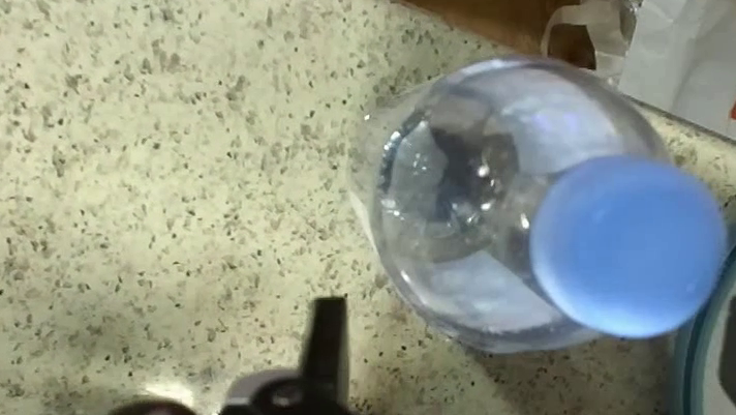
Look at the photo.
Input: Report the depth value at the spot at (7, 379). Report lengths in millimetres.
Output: 368
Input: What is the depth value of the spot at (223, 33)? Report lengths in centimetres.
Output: 36.2
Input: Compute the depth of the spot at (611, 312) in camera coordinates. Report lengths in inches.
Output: 5.1
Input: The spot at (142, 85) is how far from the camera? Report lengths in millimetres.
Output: 361
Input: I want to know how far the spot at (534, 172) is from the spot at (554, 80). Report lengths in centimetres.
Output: 4.2
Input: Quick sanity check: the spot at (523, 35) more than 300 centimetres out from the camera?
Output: no
